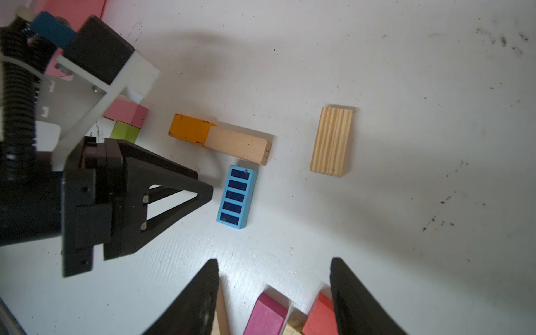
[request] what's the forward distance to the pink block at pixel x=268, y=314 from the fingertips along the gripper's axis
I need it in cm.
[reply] 3.0 cm
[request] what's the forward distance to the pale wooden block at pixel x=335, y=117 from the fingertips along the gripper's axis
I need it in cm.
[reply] 12.3 cm
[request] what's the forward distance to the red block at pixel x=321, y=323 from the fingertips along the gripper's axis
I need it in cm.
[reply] 2.1 cm
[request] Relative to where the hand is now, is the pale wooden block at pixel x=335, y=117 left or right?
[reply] right
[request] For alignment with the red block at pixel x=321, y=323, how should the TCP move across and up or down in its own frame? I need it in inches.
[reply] 1.6 in right / 3.5 in down
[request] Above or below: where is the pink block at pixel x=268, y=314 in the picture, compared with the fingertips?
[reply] below
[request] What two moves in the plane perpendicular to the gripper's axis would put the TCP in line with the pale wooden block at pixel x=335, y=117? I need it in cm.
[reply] 6.3 cm right / 4.4 cm up
